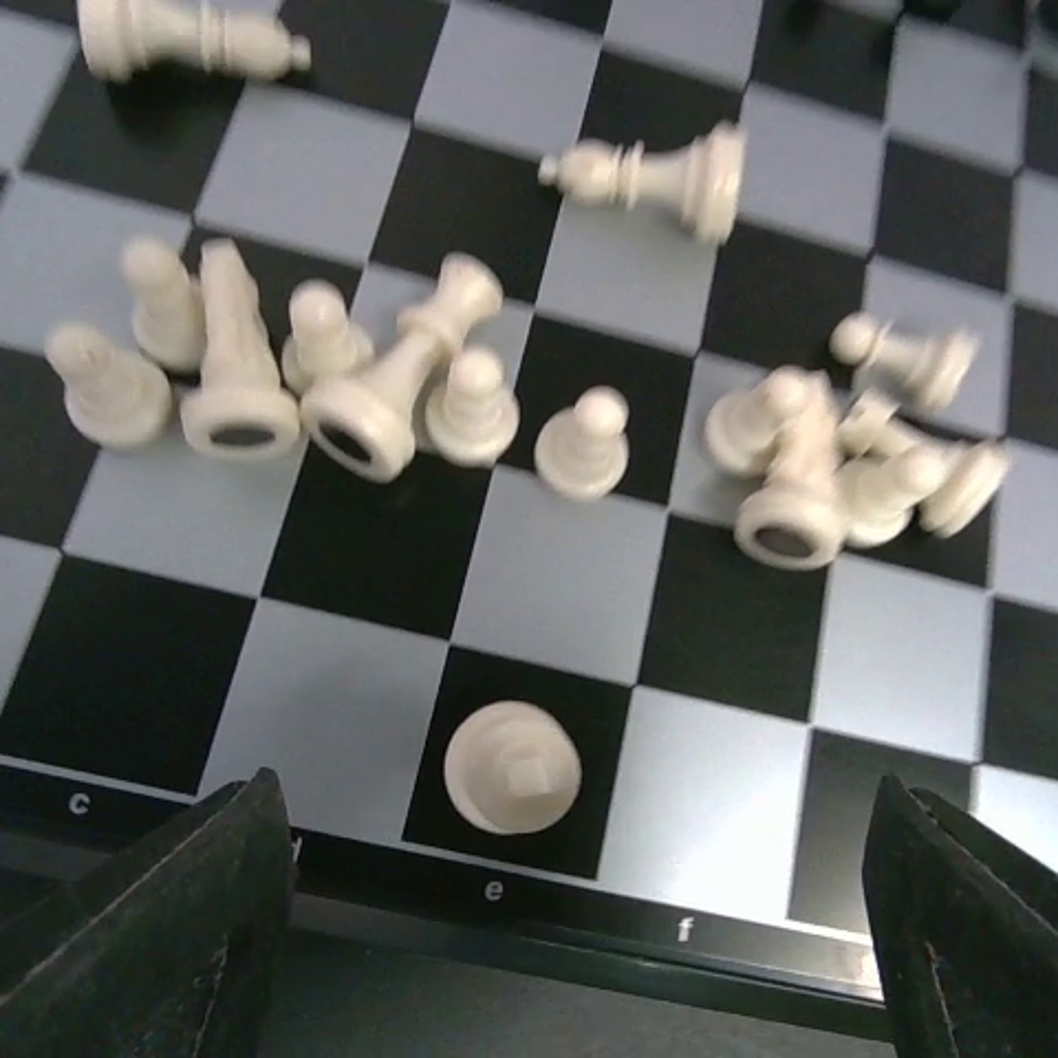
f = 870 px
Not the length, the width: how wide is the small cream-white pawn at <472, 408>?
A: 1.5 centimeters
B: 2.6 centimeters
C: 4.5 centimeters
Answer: A: 1.5 centimeters
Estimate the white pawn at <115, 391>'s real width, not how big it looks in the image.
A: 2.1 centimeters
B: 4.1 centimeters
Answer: A: 2.1 centimeters
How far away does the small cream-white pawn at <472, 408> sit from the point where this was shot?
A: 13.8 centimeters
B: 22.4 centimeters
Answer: A: 13.8 centimeters
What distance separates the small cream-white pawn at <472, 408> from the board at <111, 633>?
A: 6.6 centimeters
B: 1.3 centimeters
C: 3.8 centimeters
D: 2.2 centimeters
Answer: A: 6.6 centimeters
